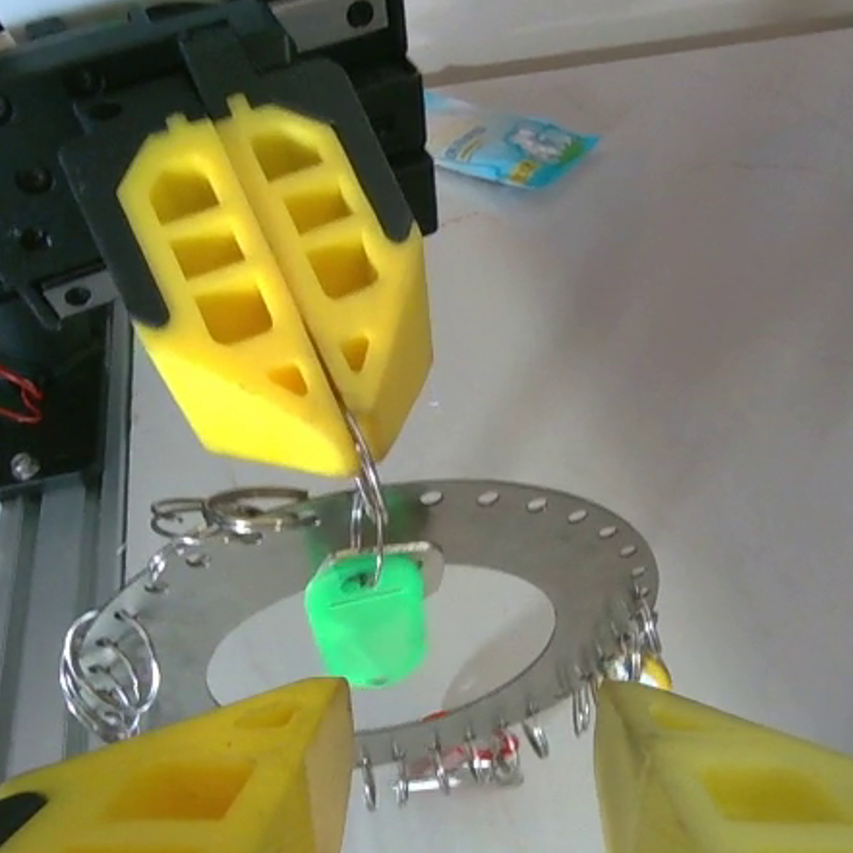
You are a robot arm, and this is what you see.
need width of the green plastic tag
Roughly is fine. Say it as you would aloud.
Two centimetres
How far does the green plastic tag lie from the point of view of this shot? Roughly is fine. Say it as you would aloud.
Thirteen centimetres
